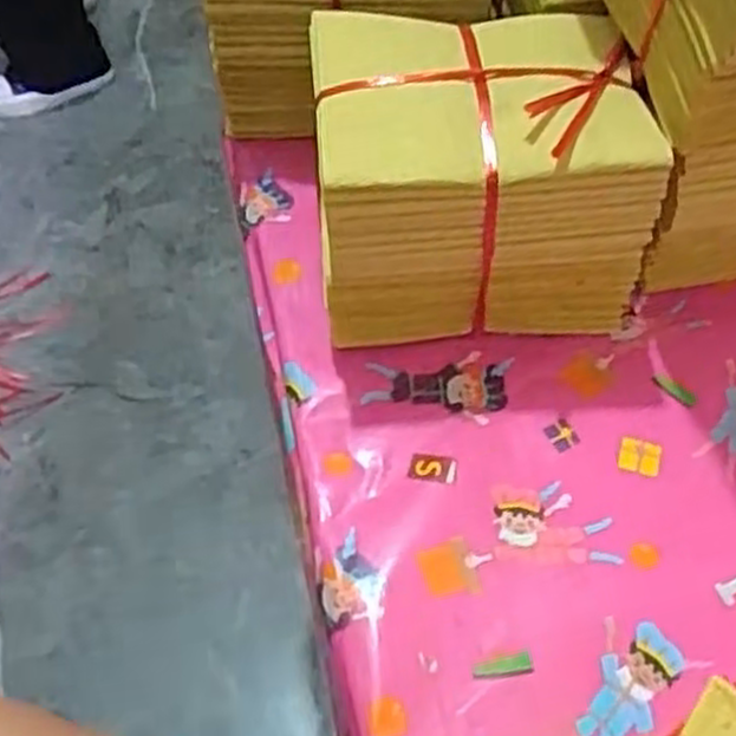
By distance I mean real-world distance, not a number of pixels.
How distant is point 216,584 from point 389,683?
0.84 metres

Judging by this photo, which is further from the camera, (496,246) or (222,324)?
(222,324)

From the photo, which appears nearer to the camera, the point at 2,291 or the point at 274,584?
the point at 274,584

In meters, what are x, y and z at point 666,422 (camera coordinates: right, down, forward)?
(0.157, 0.029, 0.488)

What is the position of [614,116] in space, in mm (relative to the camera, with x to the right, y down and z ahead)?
(120, -122, 442)

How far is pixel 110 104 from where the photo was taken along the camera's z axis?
67.67 inches

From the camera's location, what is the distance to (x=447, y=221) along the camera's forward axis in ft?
1.42

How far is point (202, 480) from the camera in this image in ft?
4.28

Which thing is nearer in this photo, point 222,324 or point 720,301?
point 720,301

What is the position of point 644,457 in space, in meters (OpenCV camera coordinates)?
(0.141, 0.046, 0.478)

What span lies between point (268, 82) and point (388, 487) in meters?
0.26

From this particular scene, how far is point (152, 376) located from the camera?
4.639ft

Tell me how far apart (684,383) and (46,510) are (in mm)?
1010

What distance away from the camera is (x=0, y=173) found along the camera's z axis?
165.7 cm

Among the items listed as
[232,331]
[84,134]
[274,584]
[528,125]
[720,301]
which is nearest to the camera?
[528,125]

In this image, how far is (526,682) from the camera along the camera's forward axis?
0.42 meters

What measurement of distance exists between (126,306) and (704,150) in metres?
1.20

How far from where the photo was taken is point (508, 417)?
492 millimetres

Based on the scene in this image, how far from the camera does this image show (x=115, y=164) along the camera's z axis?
5.325 feet

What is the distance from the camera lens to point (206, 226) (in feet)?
5.08

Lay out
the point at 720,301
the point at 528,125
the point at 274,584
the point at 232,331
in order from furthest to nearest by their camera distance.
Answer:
the point at 232,331 > the point at 274,584 > the point at 720,301 > the point at 528,125

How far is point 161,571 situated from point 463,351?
83.6 cm

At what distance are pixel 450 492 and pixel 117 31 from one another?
5.152 feet
